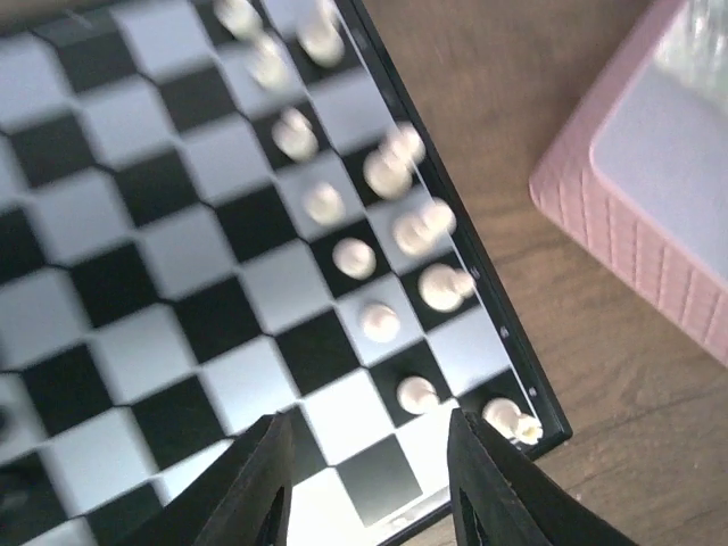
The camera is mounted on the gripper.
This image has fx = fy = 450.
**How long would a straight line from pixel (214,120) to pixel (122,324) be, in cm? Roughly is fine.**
10

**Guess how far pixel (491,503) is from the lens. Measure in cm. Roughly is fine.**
7

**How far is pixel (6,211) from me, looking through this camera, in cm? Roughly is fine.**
18

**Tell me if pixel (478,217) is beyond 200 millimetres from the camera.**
yes

